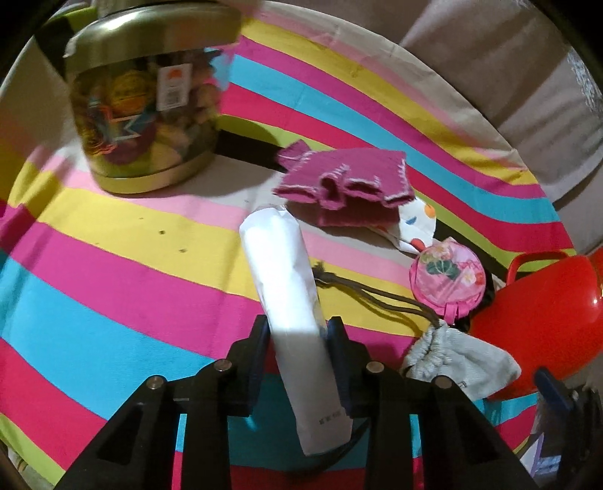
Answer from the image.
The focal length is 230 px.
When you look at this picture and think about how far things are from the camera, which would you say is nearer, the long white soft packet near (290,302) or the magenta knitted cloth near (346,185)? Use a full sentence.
Of the magenta knitted cloth near (346,185) and the long white soft packet near (290,302), the one nearer the lens is the long white soft packet.
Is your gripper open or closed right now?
My gripper is open, with its two jaws apart.
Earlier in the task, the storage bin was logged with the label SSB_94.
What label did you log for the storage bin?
SSB_94
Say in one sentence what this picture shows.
It shows a black gripper reaching over a colourful striped cloth with a long white packet, a jar and several small fabric items on it.
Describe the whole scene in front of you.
A brightly striped cloth covers the surface, with a gold-lidded jar at the upper left and a long white packet by my black gripper jaws. Nearby are a magenta knitted item, a round pink item, a pale grey drawstring pouch and a shiny red object on the right. Grey fabric fills the background at the upper right.
